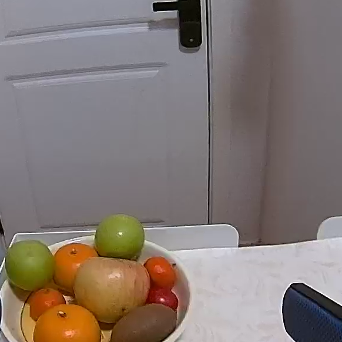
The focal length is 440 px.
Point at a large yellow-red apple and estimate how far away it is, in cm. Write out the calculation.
Location: (111, 288)
Opposite edges: (73, 287), (147, 294)
Apparent size = √((147 - 73)² + (294 - 287)²) = 74 px
Actual size ≈ 7.1 cm
Depth = focal length × actual size / apparent size = 440 × 7.1 / 74 = 42.2 cm
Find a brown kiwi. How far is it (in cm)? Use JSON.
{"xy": [143, 329], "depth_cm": 37.9}
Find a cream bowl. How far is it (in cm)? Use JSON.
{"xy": [182, 314], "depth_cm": 42.4}
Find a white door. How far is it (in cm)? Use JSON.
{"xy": [83, 47], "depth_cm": 126.9}
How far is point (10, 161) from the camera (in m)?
1.450
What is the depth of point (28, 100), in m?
1.347
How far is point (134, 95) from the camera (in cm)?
134.1
